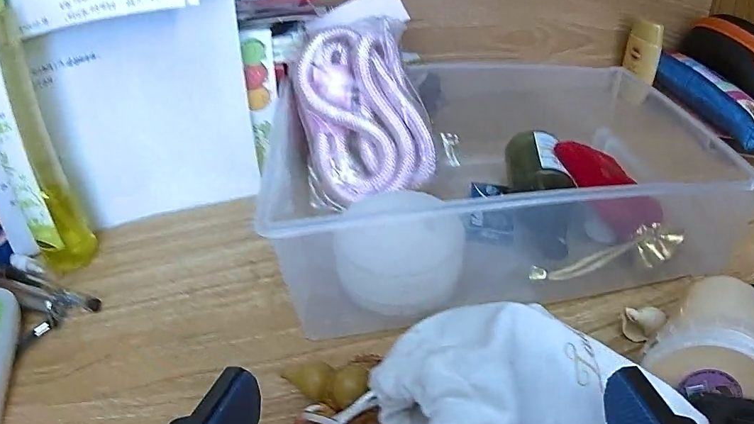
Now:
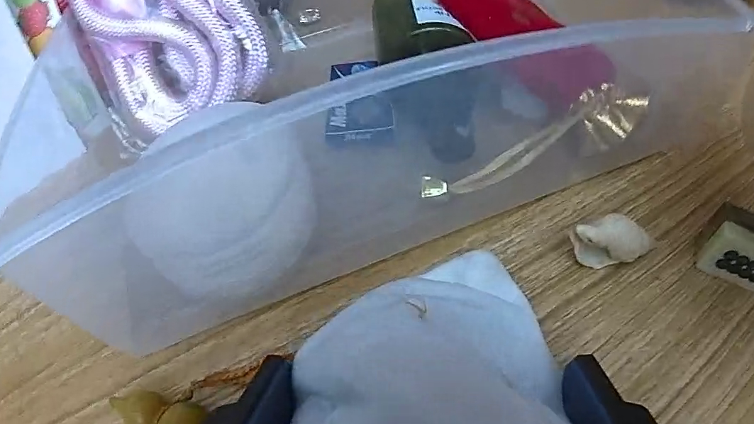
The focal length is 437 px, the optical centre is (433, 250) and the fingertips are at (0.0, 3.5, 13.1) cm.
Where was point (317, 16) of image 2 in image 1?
[457, 140]
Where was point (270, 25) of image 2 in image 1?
[439, 145]
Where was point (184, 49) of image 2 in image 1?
[376, 144]
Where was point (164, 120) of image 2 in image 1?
[352, 189]
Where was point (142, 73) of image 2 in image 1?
[341, 150]
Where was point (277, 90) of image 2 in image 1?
[438, 190]
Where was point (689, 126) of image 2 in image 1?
[710, 260]
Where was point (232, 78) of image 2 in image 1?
[408, 174]
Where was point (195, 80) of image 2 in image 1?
[380, 168]
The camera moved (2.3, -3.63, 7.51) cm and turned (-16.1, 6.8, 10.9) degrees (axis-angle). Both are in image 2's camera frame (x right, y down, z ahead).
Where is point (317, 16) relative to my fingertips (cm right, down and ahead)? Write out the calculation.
Same point in image 1: (457, 140)
Lens distortion: too large to triangulate
Depth by eye: about 20.9 cm
Right of the camera: about -6.4 cm
Down from the camera: about -12.8 cm
Offset = (right, down, depth) - fingertips = (-6.4, -12.8, 20.9) - (0.0, 3.5, 13.1) = (-6.4, -16.3, 7.8) cm
Would the fingertips close on that exact spot? no
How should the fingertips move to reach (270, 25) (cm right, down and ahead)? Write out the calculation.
Same point in image 1: (439, 145)
Lens distortion: too large to triangulate
Depth by eye: about 15.3 cm
Right of the camera: about -6.7 cm
Down from the camera: about -9.2 cm
Offset = (right, down, depth) - fingertips = (-6.7, -9.2, 15.3) - (0.0, 3.5, 13.1) = (-6.7, -12.7, 2.2) cm
Would the fingertips close on that exact spot? no
